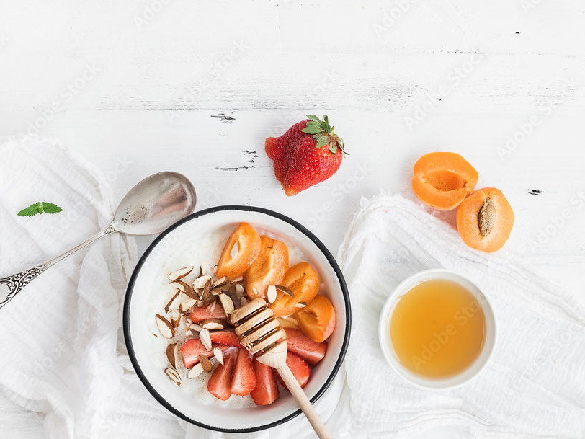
Measured across, the white bowl with black rim located at (151,346) comes to 153 millimeters.
Measured across, the whole red strawberry located at (305,154) comes to 51 millimeters.
Measured across, the small white bowl of honey located at (438,329) comes to 84 millimeters.
Measured across, the apricot slice located at (443,179) comes to 42 millimeters.
Between the wooden honey dipper located at (274,357) and the silver spoon located at (128,220), the distance is 141 millimeters.
